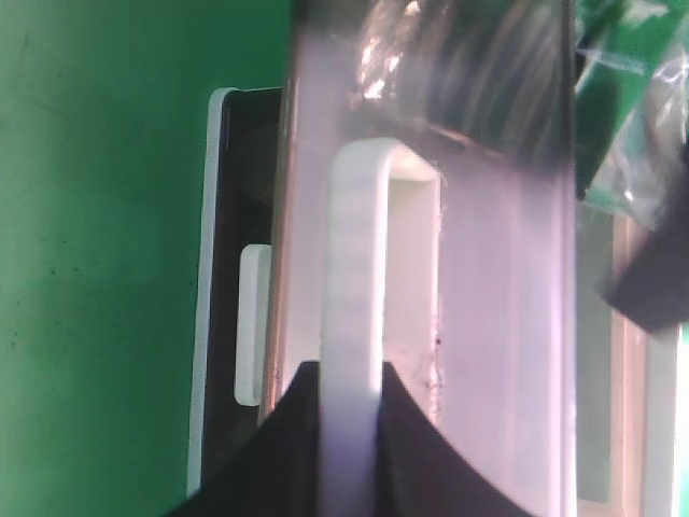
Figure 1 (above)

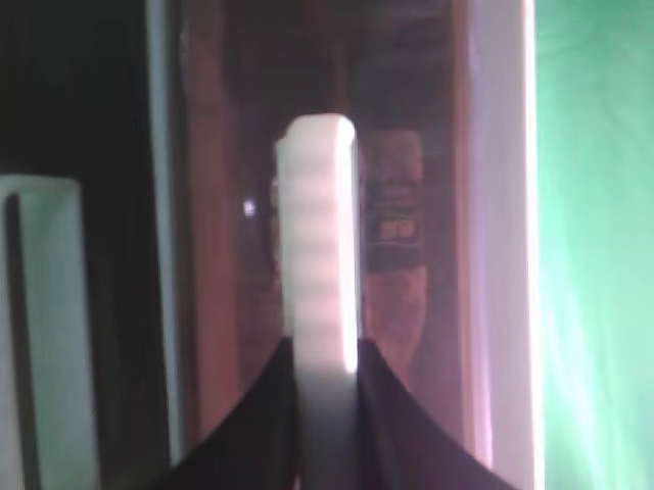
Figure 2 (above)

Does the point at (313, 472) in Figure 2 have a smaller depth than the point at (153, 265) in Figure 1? Yep.
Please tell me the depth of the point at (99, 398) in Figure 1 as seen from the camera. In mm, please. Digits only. 304
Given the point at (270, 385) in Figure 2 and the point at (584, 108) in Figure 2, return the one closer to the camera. point at (270, 385) in Figure 2
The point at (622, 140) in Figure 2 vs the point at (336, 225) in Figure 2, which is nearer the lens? point at (336, 225) in Figure 2
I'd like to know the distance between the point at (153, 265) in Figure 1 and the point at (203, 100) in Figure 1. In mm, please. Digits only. 127
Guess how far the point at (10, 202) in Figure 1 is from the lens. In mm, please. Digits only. 255
